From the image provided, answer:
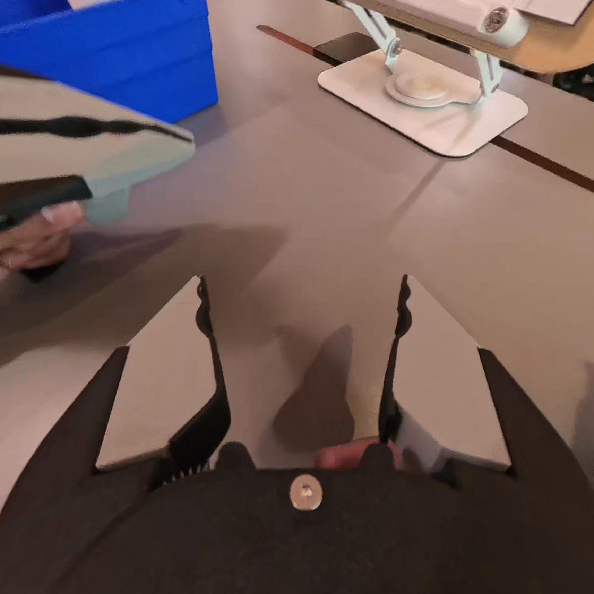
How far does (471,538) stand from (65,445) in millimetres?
80

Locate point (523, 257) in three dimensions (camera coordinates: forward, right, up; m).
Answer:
(0.225, 0.185, 0.031)

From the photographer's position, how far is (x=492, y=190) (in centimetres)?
26.6

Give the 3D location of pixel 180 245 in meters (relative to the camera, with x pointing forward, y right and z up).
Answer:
(0.234, -0.096, 0.042)

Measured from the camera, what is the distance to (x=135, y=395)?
0.237 feet

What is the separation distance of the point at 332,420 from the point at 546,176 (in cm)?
31.9

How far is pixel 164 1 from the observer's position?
24.9cm

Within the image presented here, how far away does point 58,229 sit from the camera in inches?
6.46

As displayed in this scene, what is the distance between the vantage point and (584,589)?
0.041 metres

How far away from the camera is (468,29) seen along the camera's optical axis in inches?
7.57

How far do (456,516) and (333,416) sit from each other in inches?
4.93

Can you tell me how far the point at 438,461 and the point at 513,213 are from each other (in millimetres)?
277

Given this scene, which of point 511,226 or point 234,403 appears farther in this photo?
point 511,226

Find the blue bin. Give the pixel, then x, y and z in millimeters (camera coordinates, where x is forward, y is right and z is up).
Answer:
[116,53], at (254, -159, 214)

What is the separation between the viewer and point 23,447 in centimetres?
16.0

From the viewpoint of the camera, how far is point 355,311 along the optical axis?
0.202 meters

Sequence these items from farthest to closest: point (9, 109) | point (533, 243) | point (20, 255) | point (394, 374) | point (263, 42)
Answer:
point (263, 42)
point (533, 243)
point (20, 255)
point (9, 109)
point (394, 374)

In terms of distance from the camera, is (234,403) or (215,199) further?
(215,199)
